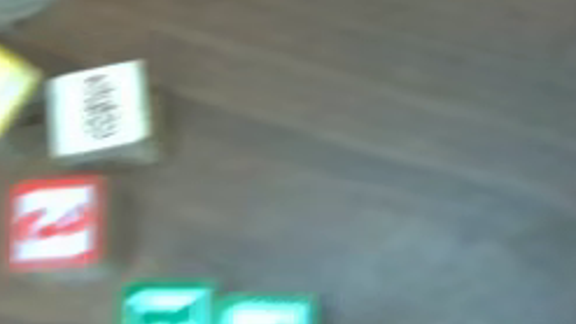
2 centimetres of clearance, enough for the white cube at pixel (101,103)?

nope

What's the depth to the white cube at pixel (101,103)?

The depth is 26.0 centimetres.

